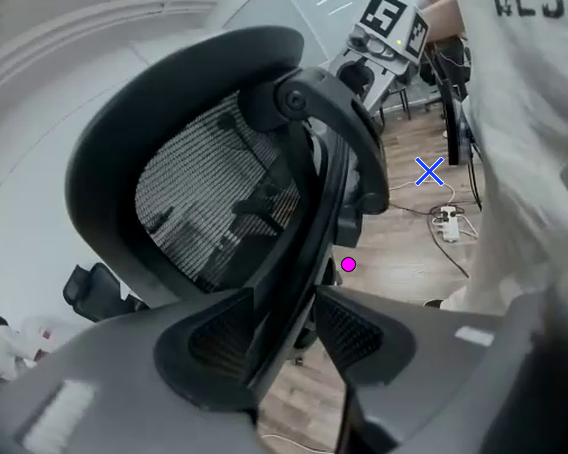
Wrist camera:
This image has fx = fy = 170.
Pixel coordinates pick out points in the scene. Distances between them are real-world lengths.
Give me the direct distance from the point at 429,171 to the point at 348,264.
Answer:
3.3 feet
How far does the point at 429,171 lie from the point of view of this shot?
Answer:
3.4 feet
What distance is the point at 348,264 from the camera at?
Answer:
3.5 feet
